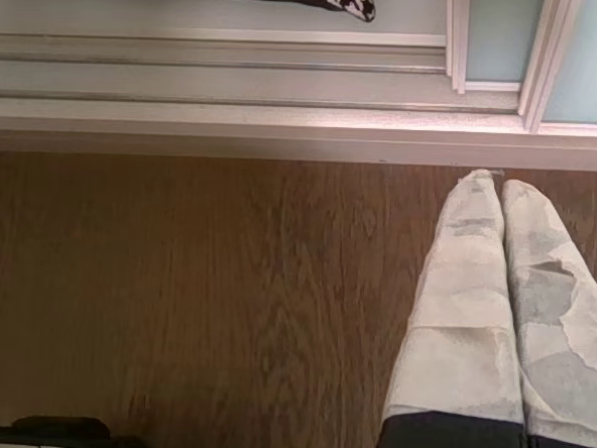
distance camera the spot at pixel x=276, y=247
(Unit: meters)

0.691

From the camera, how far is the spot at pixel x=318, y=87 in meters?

0.654

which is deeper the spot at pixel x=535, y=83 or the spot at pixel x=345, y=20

spot at pixel x=345, y=20

